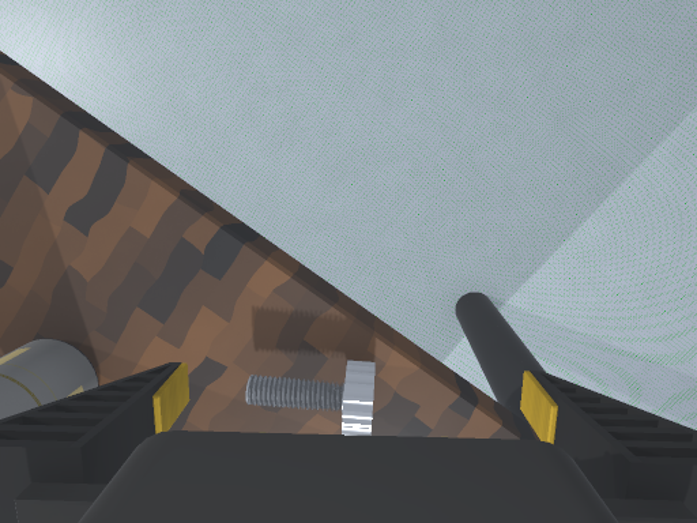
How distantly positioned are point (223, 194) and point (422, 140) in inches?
18.90

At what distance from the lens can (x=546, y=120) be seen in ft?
3.39

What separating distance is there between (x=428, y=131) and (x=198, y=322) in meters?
0.90

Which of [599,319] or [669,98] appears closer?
[669,98]

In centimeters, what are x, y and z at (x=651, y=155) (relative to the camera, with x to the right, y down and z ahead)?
(66.8, -23.3, 103.6)

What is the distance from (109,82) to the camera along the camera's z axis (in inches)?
42.36

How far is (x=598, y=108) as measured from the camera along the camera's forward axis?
3.352ft

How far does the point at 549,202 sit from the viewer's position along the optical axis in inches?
42.19

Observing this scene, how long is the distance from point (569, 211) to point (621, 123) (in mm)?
214

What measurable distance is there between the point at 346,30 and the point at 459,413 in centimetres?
95.9

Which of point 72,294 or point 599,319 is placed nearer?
point 72,294

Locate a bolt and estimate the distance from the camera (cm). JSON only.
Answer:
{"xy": [323, 395], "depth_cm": 24.1}

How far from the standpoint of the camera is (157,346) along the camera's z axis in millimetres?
267

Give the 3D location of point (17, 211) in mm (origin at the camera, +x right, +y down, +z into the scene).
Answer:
(-180, -27, 255)

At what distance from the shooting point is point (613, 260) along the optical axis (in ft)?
3.58

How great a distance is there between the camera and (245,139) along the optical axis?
1.08 m

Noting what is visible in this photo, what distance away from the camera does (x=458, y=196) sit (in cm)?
108.2

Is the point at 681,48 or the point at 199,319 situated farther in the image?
the point at 681,48
